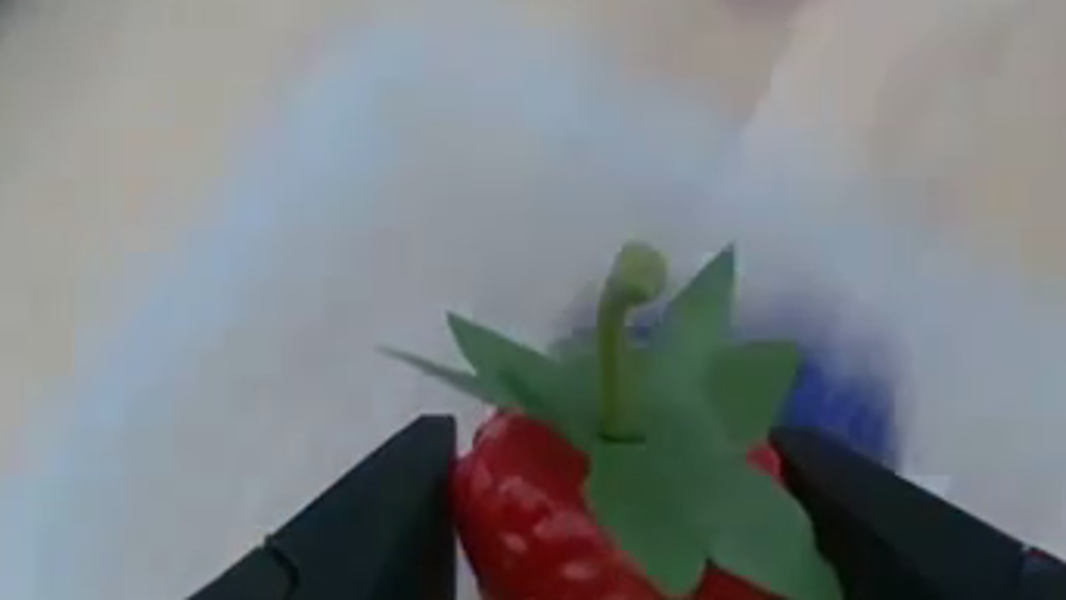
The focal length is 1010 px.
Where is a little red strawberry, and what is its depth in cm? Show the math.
Pixel: (592, 545)
Opposite edges: (459, 527), (772, 422)
Span in pixels = sqrt((772 - 459)^2 + (527 - 422)^2) = 330 px
True span ≈ 3.0 cm
Distance = focal length * true span / span in pixels = 1010 * 3.0 / 330 = 9.2 cm
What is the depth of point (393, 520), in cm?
7.9
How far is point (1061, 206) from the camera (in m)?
0.227
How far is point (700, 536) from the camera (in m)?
0.081
